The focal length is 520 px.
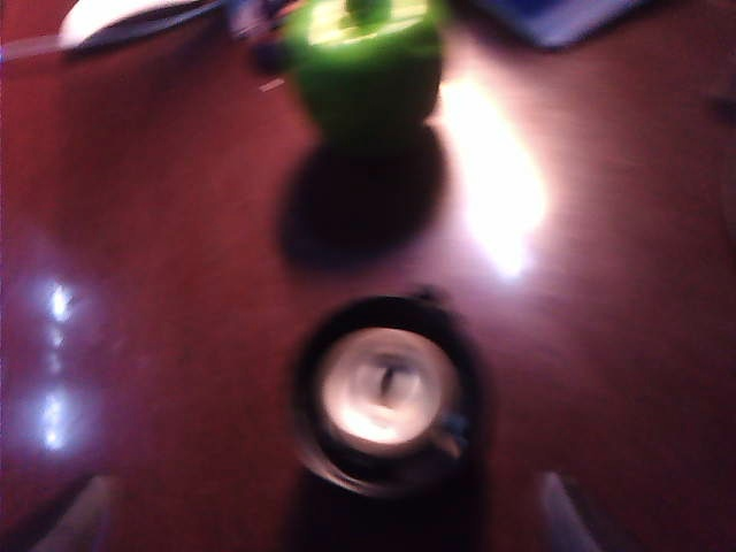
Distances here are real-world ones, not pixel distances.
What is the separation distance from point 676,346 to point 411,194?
0.129 m

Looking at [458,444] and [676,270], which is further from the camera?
[676,270]

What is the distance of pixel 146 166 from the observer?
0.970ft

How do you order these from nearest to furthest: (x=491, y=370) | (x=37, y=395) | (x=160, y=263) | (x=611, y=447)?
(x=611, y=447) < (x=491, y=370) < (x=37, y=395) < (x=160, y=263)

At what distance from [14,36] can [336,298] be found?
379mm

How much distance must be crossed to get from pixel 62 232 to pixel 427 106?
19.9cm

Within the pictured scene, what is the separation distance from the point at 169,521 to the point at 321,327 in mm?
90

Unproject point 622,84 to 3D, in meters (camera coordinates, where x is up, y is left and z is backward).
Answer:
(0.098, -0.128, -0.272)

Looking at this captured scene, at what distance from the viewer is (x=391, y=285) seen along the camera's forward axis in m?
0.226

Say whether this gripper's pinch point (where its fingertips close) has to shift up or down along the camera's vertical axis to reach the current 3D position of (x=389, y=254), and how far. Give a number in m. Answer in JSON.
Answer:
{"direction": "up", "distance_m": 0.046}

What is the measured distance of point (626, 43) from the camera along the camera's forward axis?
11.36 inches

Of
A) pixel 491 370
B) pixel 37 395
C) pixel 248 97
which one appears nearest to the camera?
pixel 491 370

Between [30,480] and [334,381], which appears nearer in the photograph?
[334,381]

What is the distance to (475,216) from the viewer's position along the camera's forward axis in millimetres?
240

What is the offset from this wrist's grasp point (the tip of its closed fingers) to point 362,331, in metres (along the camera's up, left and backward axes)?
(0.018, -0.005, -0.074)

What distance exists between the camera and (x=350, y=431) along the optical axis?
155mm

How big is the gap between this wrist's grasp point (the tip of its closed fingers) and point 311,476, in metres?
0.098

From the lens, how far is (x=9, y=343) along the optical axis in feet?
0.790

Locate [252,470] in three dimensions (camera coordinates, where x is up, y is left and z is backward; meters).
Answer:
(-0.072, 0.044, -0.191)

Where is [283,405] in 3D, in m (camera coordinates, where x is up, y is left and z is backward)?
(-0.051, 0.035, -0.203)

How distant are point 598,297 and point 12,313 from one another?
26.6cm

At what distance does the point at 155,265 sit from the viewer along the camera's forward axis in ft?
0.831

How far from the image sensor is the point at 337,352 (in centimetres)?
16.8

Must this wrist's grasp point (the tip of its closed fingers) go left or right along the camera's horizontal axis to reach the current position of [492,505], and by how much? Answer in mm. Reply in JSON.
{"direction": "right", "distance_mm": 48}

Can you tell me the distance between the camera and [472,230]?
236 millimetres

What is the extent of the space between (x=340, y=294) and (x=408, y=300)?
0.064 metres

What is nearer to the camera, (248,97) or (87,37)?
(248,97)
